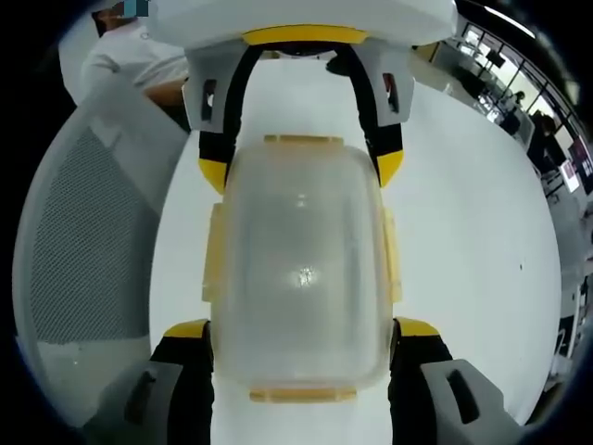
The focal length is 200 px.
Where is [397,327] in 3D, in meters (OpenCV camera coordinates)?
(0.054, 0.055, 0.088)

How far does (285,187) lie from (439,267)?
0.655 ft

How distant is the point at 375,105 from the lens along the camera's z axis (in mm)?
86

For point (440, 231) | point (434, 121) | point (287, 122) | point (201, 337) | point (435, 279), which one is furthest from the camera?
point (434, 121)

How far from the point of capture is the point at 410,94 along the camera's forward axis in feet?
0.24

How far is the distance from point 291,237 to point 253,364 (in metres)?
0.07

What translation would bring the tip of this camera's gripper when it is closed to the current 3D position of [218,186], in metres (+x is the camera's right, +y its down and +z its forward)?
(-0.076, -0.088, 0.016)

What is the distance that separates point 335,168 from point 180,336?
0.441 ft

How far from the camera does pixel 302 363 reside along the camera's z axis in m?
0.09

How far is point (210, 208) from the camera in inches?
7.83

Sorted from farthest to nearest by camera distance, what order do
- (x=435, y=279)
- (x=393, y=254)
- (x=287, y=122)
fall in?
1. (x=287, y=122)
2. (x=435, y=279)
3. (x=393, y=254)

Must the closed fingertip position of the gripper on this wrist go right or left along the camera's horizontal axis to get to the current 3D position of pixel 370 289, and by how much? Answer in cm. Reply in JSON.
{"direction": "right", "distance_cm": 2.8}

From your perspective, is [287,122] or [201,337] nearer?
[201,337]

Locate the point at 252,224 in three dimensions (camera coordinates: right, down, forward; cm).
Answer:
(-2.7, -0.2, 11.1)

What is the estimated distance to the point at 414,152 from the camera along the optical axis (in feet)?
0.80

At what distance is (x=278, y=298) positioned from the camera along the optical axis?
97 mm

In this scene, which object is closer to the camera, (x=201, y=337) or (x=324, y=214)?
(x=201, y=337)

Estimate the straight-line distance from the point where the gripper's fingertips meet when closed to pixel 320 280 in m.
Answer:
0.04

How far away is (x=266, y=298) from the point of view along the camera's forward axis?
3.80 inches

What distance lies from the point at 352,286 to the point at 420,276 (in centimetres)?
13.3

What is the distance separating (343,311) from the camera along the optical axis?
0.316ft

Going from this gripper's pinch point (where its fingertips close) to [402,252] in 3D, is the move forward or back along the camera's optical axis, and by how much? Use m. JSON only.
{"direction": "forward", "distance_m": 0.062}

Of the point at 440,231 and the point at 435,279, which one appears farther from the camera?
the point at 440,231

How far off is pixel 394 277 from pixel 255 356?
0.09 metres

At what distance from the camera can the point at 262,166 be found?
0.12 meters

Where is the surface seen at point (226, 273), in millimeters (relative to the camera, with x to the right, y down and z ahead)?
(-41, 26, 103)

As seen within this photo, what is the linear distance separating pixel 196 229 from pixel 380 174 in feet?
0.60
